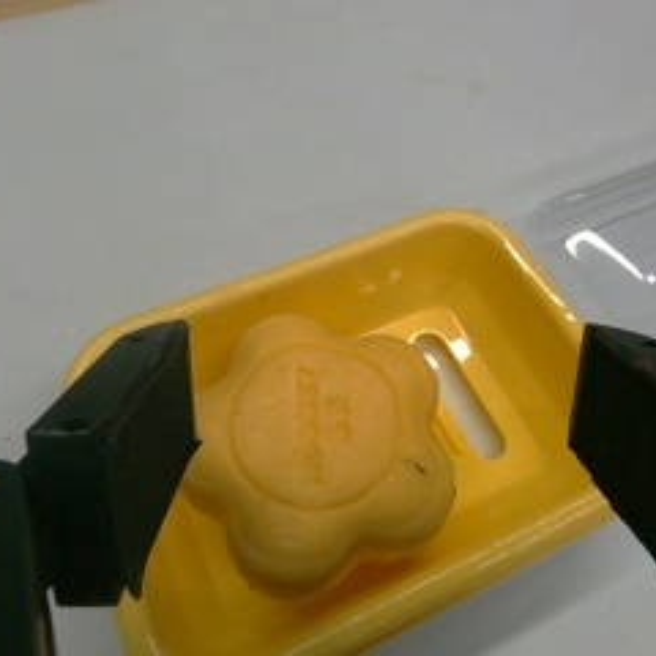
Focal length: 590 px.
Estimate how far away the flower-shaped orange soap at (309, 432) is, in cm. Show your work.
Actual size ~ 5.9 cm
Edge pixels: (289, 318), (335, 581)
Size in pixels = sqrt((335 - 289)**2 + (581 - 318)**2) = 267 px
Depth = focal length * actual size / size in pixels = 590 * 5.9 / 267 = 13.0 cm
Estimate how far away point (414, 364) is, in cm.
13.7
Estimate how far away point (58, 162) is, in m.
0.223
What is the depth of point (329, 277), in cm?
16.3
